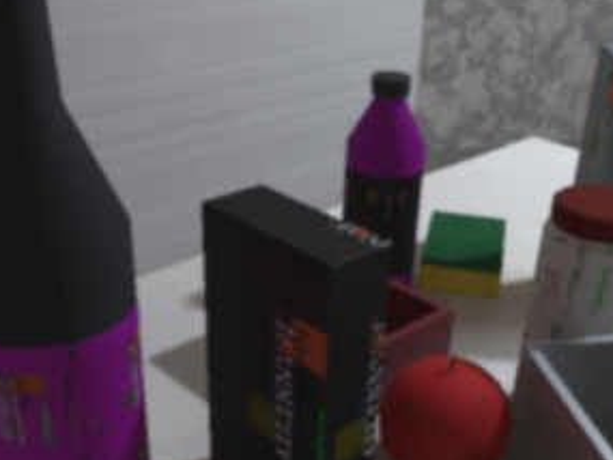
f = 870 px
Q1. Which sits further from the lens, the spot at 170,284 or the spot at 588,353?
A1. spot at 170,284

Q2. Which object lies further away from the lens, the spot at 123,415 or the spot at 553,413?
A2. spot at 553,413

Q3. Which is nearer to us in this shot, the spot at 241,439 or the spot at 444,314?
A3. spot at 241,439

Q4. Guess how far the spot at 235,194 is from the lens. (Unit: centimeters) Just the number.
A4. 44.5

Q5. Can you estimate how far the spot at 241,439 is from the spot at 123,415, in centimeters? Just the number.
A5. 10.4

